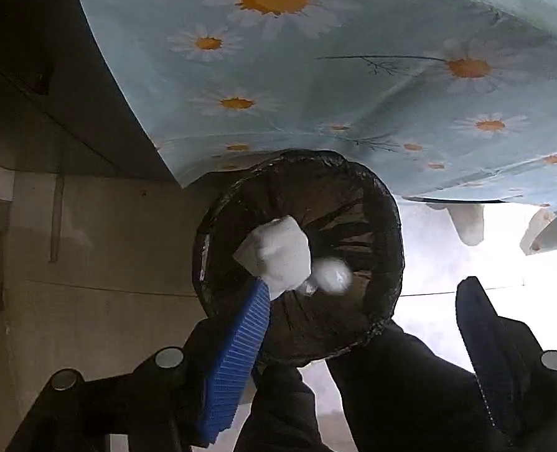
**Say which is nearer to the lens: the crumpled white paper wad near [277, 253] or point [480, 249].**
crumpled white paper wad near [277, 253]

**is point [96, 285] nearer to camera compared to the smaller blurred white scrap near [333, 275]
Reply YES or NO.**
NO.

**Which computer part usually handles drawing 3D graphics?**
The graphics card (GPU)

**Find the distance between the black bag near [365, 222] and the camera. Report lengths in millimetres. Roughly is fine. Just the number.**
490

**From the camera's point of view, which is nearer: point [538, 192] or point [513, 66]?**
point [513, 66]

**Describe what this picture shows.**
A gripper with blue-padded fingers is above a black-lined bin holding white scraps, on a tiled floor beside a light blue covering.

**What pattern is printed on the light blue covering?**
White daisies with orange-yellow centers

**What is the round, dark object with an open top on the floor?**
It is a trash bin lined with a black plastic bag.

